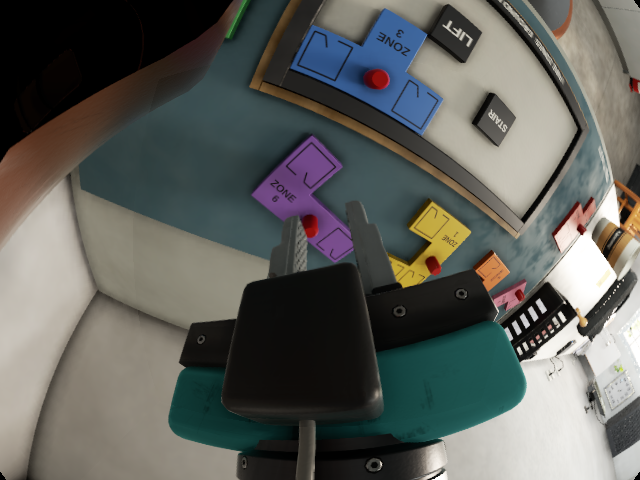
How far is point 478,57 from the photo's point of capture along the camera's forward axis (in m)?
0.12

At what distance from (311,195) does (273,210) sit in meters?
0.04

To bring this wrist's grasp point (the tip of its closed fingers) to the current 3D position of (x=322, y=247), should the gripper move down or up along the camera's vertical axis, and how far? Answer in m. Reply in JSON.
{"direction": "down", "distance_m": 0.020}

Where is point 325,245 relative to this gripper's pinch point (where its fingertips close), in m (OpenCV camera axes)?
(0.002, 0.018, 0.067)

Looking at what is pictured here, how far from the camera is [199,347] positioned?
74 millimetres

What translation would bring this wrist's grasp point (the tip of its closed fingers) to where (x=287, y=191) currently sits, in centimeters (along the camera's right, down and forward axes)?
(-3.0, -2.7, 3.2)

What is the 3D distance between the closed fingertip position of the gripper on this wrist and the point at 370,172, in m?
0.07

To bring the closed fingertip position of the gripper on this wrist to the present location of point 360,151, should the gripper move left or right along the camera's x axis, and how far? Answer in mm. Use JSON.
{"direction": "right", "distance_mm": 29}

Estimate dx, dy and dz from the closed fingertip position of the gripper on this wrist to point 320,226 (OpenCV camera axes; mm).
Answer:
(-3, 1, 54)

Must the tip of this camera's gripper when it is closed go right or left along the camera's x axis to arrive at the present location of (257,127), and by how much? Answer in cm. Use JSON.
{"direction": "left", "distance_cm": 5.1}

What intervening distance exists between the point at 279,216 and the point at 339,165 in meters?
0.07

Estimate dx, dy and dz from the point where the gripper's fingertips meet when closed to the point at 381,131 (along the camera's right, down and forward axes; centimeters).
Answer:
(4.1, -6.5, -0.3)

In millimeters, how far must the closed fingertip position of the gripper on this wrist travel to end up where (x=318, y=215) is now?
48

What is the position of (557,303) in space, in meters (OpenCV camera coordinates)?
(0.461, 0.123, 0.285)

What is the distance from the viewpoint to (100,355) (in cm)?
24.3

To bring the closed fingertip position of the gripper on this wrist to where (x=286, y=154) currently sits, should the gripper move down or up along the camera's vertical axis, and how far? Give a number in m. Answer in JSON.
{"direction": "up", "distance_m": 0.055}

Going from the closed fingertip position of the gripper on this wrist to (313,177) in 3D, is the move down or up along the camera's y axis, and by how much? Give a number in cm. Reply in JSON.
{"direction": "up", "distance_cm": 3.6}

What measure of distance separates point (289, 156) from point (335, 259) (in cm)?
11.2

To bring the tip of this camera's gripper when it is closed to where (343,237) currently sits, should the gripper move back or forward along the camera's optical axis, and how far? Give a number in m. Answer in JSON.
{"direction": "forward", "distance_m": 0.062}

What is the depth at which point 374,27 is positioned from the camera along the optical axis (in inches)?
4.30
